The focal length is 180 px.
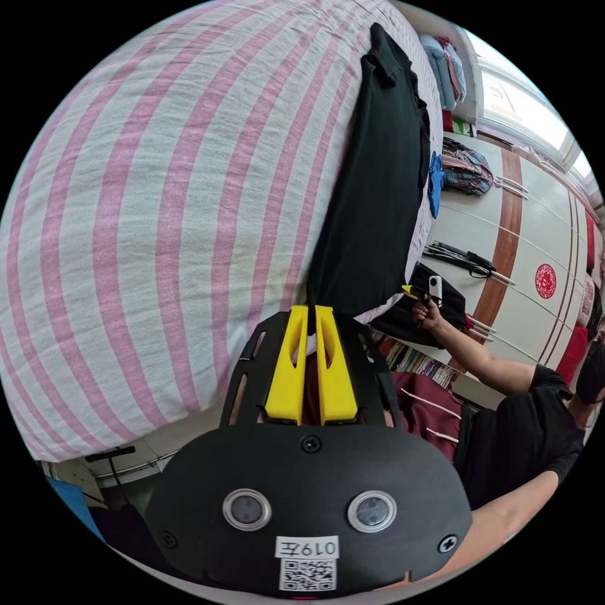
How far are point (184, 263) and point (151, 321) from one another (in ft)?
0.124

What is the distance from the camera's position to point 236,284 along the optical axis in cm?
11.7

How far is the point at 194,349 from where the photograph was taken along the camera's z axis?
0.106 m

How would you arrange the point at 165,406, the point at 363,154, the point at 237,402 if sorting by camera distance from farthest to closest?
the point at 363,154 → the point at 165,406 → the point at 237,402

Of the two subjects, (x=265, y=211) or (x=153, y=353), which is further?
(x=265, y=211)

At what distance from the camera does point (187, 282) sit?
0.288ft

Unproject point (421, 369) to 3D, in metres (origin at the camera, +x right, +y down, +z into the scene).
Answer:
(1.180, 0.643, 1.510)

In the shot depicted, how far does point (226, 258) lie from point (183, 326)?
51mm

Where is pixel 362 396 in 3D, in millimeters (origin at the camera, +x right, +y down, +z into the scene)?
(23, 37, 65)

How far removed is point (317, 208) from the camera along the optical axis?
14.3cm

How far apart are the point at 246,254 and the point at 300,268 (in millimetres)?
57

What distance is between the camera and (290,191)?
0.117 metres

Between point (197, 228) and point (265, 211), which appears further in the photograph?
point (265, 211)

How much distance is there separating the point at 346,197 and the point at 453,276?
1581 mm

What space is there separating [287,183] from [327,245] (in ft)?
0.231

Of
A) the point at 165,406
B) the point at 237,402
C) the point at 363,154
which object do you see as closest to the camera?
the point at 237,402

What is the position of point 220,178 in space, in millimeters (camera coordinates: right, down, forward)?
(-48, -72, 78)

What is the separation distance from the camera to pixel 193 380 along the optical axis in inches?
4.37

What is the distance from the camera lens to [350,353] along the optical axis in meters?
0.085

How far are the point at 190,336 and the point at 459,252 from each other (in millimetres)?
1741

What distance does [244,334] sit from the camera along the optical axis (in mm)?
144

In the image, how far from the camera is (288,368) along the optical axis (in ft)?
0.257

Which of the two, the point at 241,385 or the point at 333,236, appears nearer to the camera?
the point at 241,385
